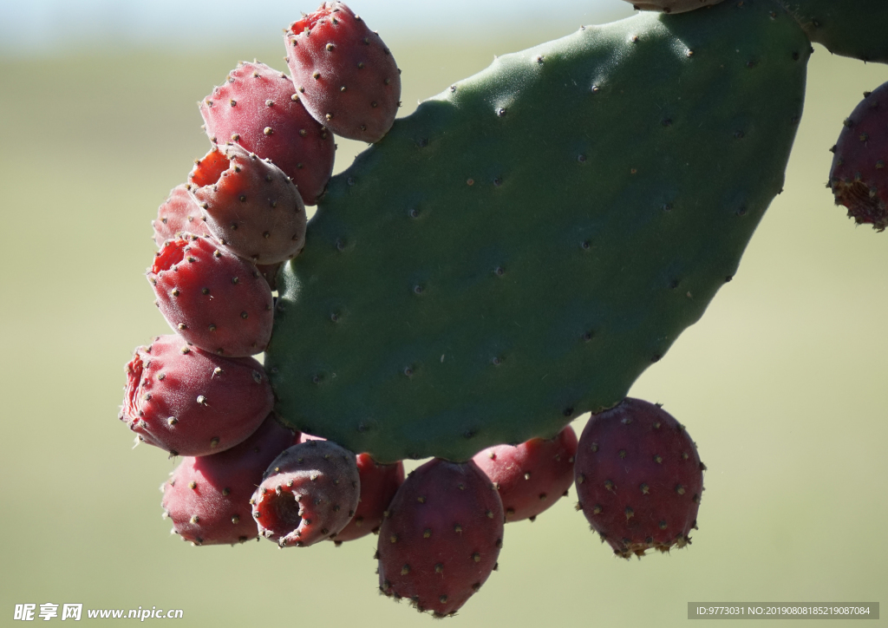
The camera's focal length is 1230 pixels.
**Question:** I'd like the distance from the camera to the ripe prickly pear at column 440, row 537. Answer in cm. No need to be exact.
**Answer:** 53 cm

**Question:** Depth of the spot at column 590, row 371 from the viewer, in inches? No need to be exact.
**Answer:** 22 in

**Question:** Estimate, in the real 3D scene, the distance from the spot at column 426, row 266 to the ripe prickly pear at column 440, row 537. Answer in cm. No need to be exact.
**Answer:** 12 cm

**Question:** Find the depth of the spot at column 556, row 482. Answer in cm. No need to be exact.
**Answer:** 59 cm

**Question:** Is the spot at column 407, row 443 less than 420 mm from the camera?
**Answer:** no

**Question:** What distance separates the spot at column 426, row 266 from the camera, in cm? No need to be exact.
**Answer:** 55 cm

